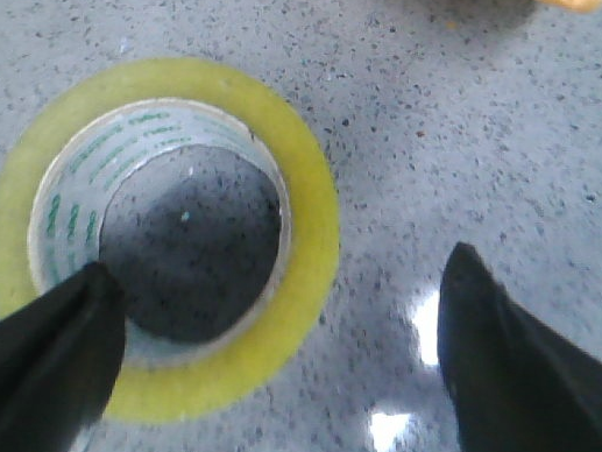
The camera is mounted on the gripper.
(1) closest to cam between point (x=512, y=270) and point (x=200, y=373)?
Solution: Point (x=200, y=373)
(2) Is point (x=93, y=252) in excess of 30cm from the lens? True or false?
Solution: False
(3) How far is point (x=110, y=199) from me, looking through this camera in cm?
Solution: 23cm
(4) Now find how far point (x=200, y=373) is from point (x=512, y=270). Give it in cm.
Solution: 12cm
(5) Please tell me the depth of point (x=373, y=304) as seen from the camera. Give it in cm.
Solution: 22cm
(6) So how far away from us is point (x=512, y=124) in this picture in cm?
Solution: 22cm
(7) What's the z-distance of point (x=365, y=238) from the camera in cm?
Solution: 22cm
(8) Please estimate how far point (x=512, y=124) lies from point (x=93, y=252). Give it in cm.
Solution: 17cm
